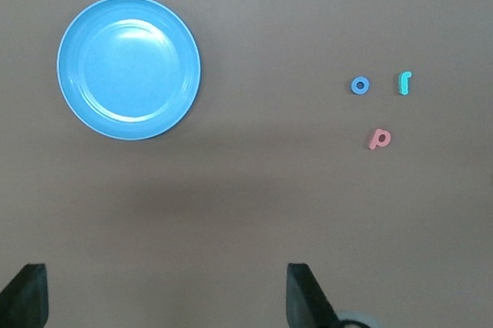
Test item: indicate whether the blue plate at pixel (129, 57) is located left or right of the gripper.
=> Left.
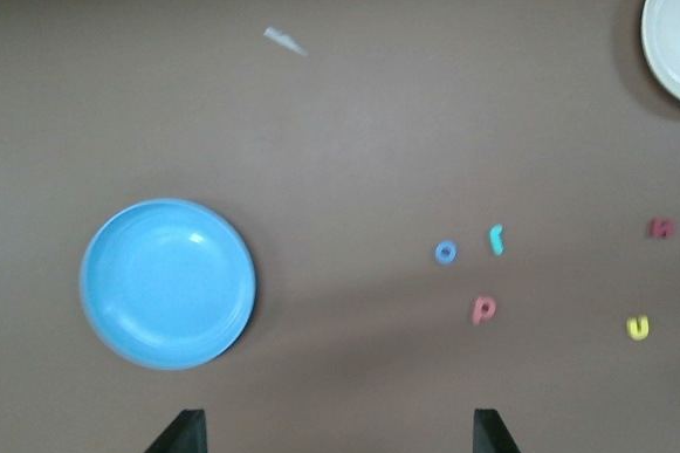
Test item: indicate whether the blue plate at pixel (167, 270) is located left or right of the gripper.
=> Left.
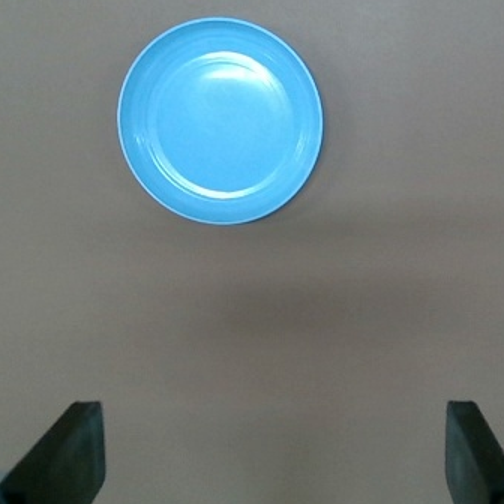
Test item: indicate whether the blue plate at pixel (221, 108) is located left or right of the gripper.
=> Left.
